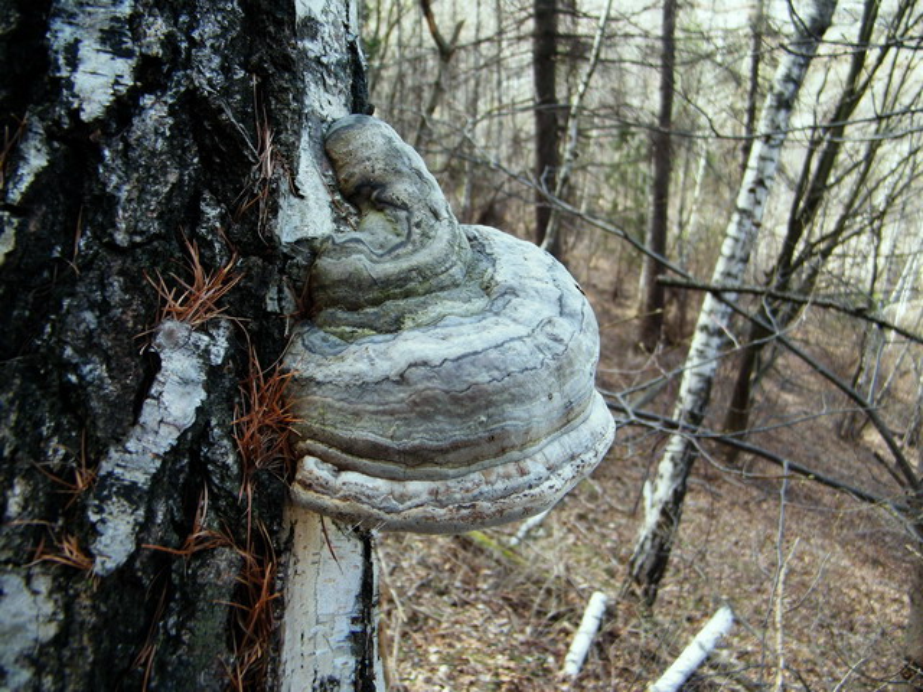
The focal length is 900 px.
Relative to the camera, the fallen birch log @ column 584, row 635 sits at a depth of 2.99 m.
